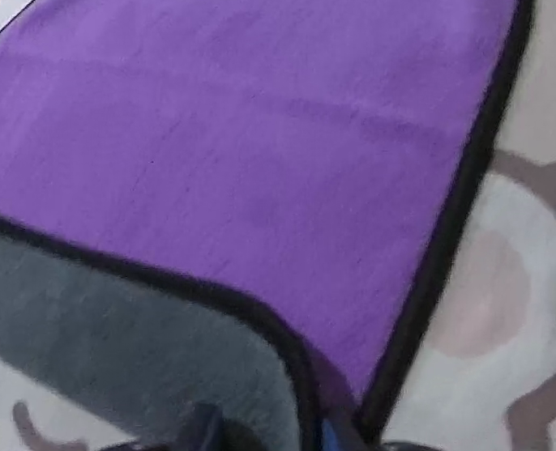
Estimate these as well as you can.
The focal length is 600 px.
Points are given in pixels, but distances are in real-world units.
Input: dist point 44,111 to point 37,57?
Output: 5.0 cm.
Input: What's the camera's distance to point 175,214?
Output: 22.4 cm.
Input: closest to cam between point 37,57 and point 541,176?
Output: Point 541,176.
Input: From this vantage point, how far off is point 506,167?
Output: 20.6 cm.
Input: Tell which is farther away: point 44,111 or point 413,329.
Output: Point 44,111.
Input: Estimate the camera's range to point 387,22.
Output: 25.6 cm.
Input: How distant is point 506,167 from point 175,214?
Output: 12.3 cm.
